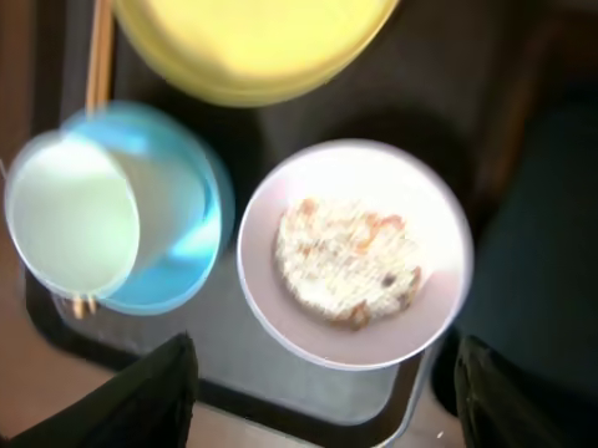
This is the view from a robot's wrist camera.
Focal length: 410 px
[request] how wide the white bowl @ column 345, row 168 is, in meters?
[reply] It measures about 0.121 meters.
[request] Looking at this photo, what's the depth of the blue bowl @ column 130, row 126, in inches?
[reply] 8.8 inches, roughly.
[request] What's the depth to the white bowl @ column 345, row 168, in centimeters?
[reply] Estimated at 22.4 centimeters.
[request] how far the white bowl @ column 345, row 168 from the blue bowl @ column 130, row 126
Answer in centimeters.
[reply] I get 12.2 centimeters.
